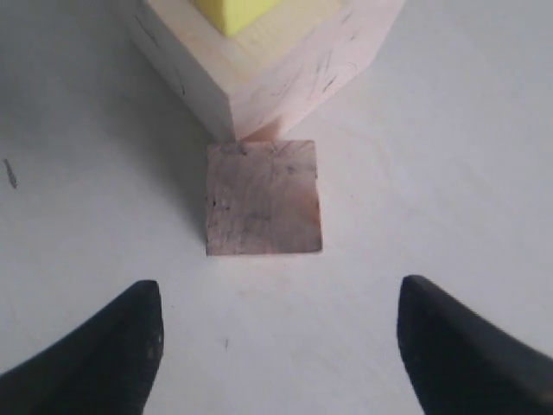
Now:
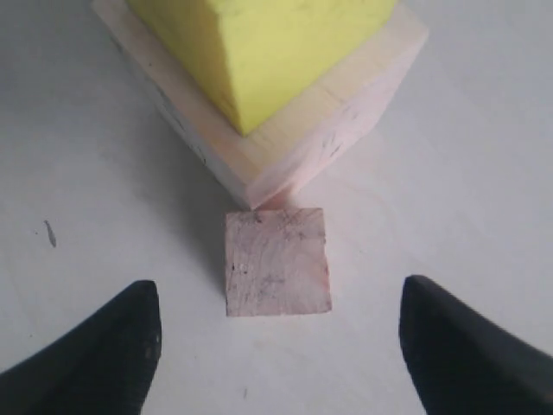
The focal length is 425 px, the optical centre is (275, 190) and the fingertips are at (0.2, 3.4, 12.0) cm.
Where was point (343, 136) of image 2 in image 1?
[338, 64]
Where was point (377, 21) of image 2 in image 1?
out of view
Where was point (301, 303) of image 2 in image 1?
[288, 241]
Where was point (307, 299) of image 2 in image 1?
[296, 237]
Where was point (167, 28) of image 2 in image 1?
out of view
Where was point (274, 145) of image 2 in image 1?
[263, 50]
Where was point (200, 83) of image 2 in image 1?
out of view
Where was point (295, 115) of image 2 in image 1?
[287, 15]
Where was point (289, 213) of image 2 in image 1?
[278, 146]
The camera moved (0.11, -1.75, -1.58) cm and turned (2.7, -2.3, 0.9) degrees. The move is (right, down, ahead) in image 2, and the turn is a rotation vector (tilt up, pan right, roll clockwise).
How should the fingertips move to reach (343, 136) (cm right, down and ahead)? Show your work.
Match in image 1: (338, 64)
Lens distortion: small
With the camera's turn undone = (338, 64) rotated by (-2.7, 2.3, -0.9) degrees = (353, 84)
Disparity in y = 84 - 136 = -52 px
Pixels from centre = 84 - 190 = -106 px
Depth = (focal length * move down - pixels from centre * move ahead) / disparity = (425 * (-1.75) - (-106) * (-1.58)) / (-52) = (-743.75 - 167.48) / (-52) = -911.23 / (-52) = 17.5 cm
Right of the camera = (x - centre x) * depth / focal length = (343 - 275) * 17.5 / 425 = 2.8 cm
Down from the camera = (y - centre y) * depth / focal length = (136 - 190) * 17.5 / 425 = -2.2 cm
From the fingertips = (right, down, depth) - fingertips = (2.8, -2.2, 17.5) - (0.2, 3.4, 12.0) = (2.6, -5.6, 5.5) cm
Is that point where the fingertips would close? no
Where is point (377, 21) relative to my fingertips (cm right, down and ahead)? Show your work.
Match in image 1: out of view, so can't triangulate
Depth ≈ 12.9 cm
Right of the camera = (x - centre x) * depth / focal length = (377 - 275) * 12.9 / 425 = 3.1 cm
Down from the camera = (y - centre y) * depth / focal length = (21 - 190) * 12.9 / 425 = -5.1 cm
From the fingertips = (right, down, depth) - fingertips = (3.1, -5.1, 12.9) - (0.2, 3.4, 12.0) = (2.9, -8.5, 0.9) cm
Is that point where the fingertips would close? no
